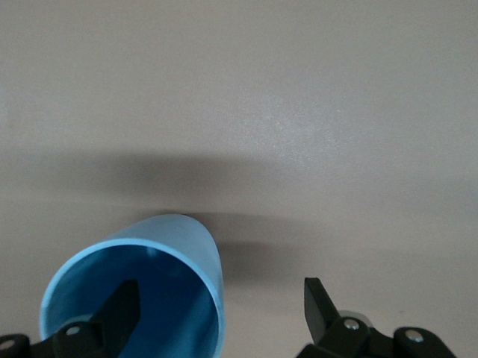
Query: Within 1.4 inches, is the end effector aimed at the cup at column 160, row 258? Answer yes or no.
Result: No.
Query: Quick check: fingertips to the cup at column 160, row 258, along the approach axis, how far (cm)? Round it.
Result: 6 centimeters.
